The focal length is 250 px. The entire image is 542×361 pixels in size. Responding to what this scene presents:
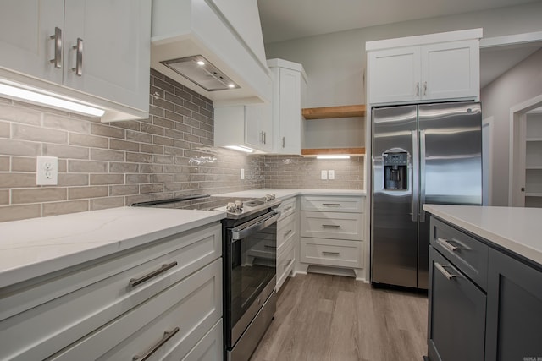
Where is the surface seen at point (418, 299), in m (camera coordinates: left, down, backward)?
(-1.33, 1.08, -2.22)

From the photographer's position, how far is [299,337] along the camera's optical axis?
1668 mm

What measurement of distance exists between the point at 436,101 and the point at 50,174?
2937 millimetres

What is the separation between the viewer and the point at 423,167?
226 centimetres

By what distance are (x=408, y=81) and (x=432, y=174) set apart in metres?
0.94

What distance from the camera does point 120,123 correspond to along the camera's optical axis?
1351 mm

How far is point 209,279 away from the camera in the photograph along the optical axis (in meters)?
1.12

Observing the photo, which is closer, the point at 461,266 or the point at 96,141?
the point at 461,266

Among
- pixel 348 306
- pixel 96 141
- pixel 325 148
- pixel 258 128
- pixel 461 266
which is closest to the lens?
pixel 461 266

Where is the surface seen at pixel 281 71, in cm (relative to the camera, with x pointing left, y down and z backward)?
(-12, -126, -284)

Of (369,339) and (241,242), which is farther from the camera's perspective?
(369,339)

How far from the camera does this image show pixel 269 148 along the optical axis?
2773mm

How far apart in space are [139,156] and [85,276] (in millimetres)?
993

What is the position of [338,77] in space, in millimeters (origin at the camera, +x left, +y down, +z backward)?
(-872, -1338, -3182)

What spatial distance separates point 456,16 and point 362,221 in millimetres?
2544

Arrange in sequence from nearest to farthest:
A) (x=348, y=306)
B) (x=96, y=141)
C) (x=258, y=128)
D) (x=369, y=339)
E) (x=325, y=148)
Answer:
(x=96, y=141)
(x=369, y=339)
(x=348, y=306)
(x=258, y=128)
(x=325, y=148)

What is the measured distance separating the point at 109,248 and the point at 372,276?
2440mm

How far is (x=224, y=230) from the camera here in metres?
1.23

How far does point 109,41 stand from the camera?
96 cm

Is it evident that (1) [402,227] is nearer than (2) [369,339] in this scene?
No

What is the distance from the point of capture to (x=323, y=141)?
10.7 ft

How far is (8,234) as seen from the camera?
0.72 metres

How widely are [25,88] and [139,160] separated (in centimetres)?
71
